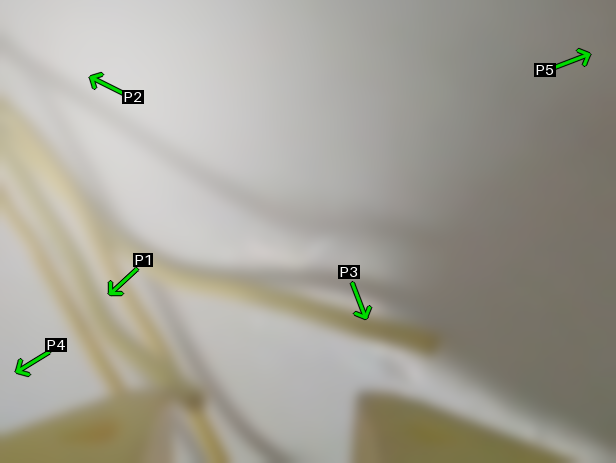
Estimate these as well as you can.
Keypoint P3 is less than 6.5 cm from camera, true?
No
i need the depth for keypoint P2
13.2 cm
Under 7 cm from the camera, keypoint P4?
No
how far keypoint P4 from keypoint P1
3.2 cm
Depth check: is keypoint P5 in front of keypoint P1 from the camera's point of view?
Yes
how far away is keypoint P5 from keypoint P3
4.7 cm
